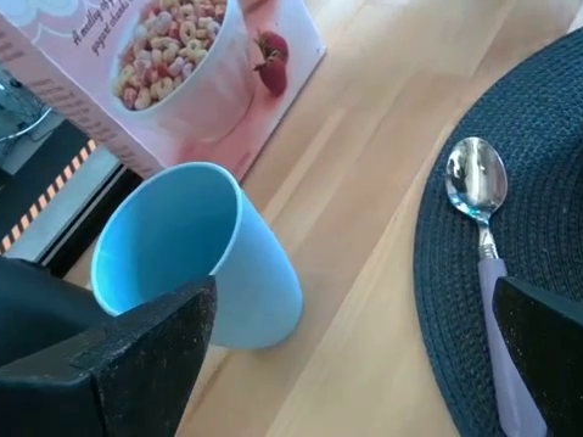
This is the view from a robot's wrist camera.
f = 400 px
**Looking at this photo, what's the depth of the metal spoon located at <477, 186>? (Unit: cm) Return JSON.**
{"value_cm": 22.2}

**Give the depth of the small blue cup located at <197, 259> relative to the camera. (Unit: cm) Return JSON.**
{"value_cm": 22.4}

**distance from camera to pixel <475, 368>? (Unit: cm) Return JSON.**
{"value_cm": 18.6}

**Which is at a greater distance from the camera, pixel <326, 296> or pixel <102, 368>? Return JSON.**
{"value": "pixel <326, 296>"}

